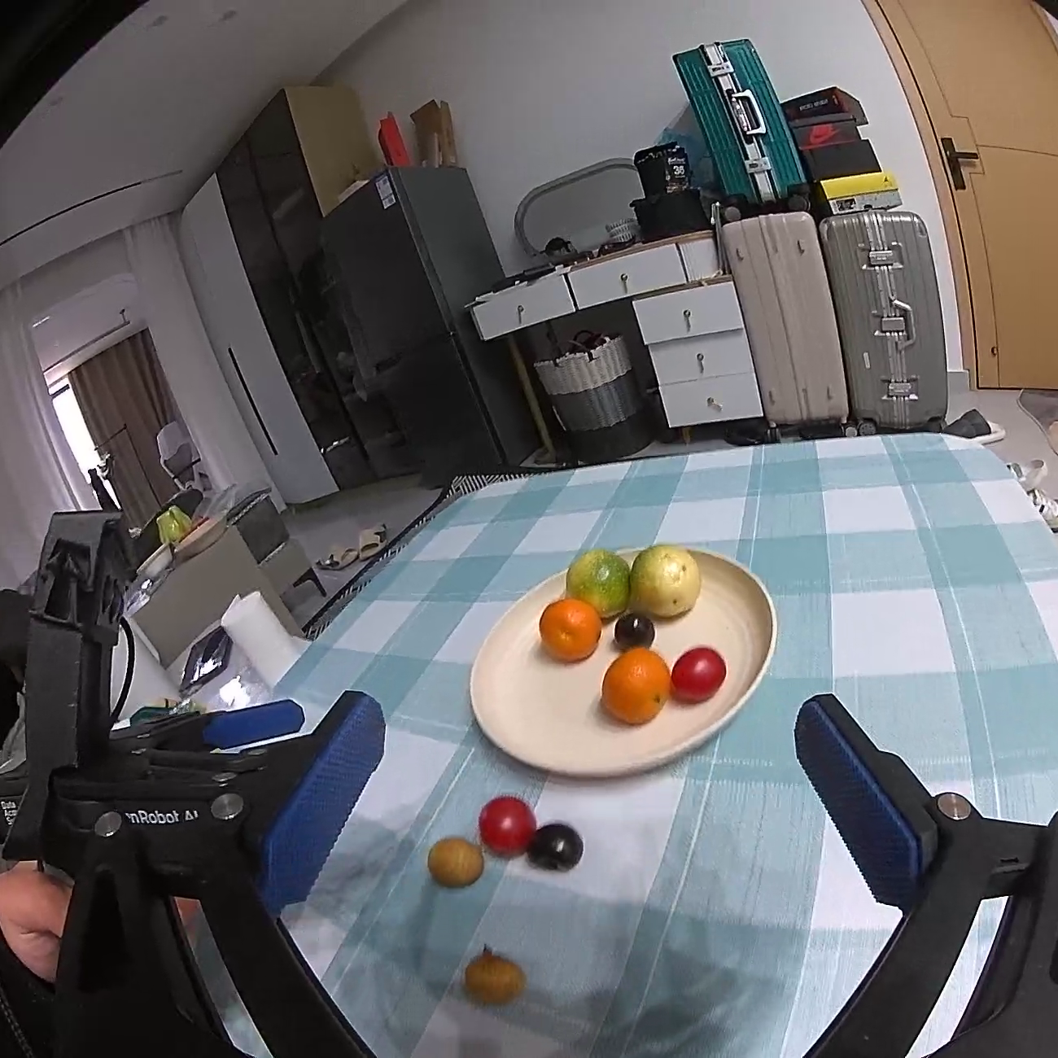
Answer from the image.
### If I push the red tomato at 699,670 from its right side, will it move toward the centre or away from the centre of the photo?
toward the centre

### Does a band rising from the image's bottom edge touch the small brown fruit at 455,861 before it touches the large orange at 636,684?
yes

### If the small brown fruit at 455,861 should be pushed toward the red tomato at 699,670, do the fingers go on its right or left side in the camera image?
left

### In the camera view, does sliding the large orange at 636,684 toward the small brown fruit at 455,861 mean moving it left or right?
left

### Plotting raw top-origin pixel (x, y) centers on a standard y-up chart, which point sits nearer the chart's top, the small brown fruit at 455,861 or the red tomato at 699,670?
the small brown fruit

